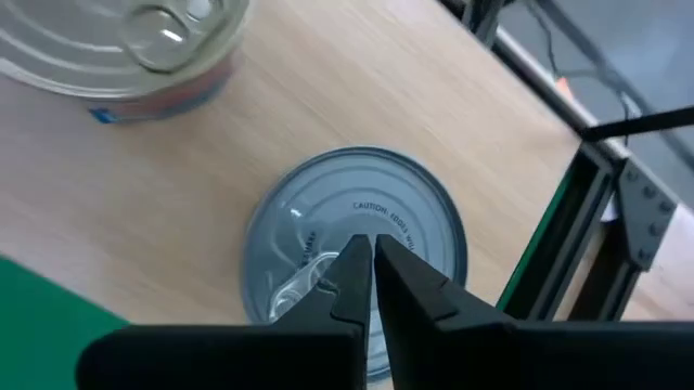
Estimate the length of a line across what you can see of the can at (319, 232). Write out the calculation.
Physical span ~ 9.6 cm
Edges: (244, 248), (454, 205)
Span in the image = sqrt((454 - 244)**2 + (248 - 205)**2) = 214 px
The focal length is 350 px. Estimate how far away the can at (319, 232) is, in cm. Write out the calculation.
Depth = focal length * physical span / span in the image = 350 * 9.6 / 214 = 15.7 cm
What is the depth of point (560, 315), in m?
0.241
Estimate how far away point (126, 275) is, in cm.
13.3
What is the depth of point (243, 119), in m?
0.146
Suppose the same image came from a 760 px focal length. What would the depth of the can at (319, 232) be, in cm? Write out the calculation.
Depth = focal length * physical span / span in the image = 760 * 9.6 / 214 = 34.1 cm
